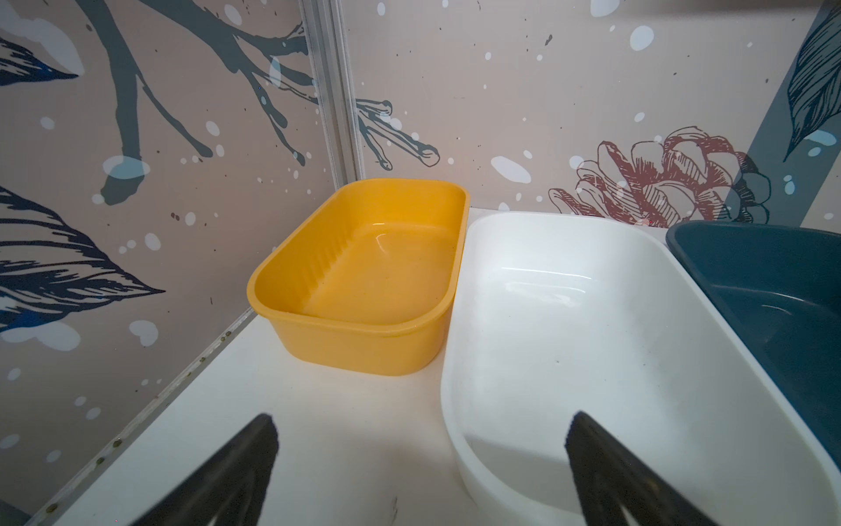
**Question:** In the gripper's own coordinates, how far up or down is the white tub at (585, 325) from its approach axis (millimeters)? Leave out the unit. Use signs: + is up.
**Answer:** -85

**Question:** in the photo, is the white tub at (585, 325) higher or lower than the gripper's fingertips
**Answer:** higher

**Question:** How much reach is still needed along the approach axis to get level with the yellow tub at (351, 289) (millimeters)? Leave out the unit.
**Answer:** 211

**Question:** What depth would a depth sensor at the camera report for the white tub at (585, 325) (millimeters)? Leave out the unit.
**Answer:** 267

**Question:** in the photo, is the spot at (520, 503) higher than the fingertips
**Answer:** no

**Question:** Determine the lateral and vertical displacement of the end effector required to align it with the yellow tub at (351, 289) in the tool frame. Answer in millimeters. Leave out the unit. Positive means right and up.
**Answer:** -69, -86

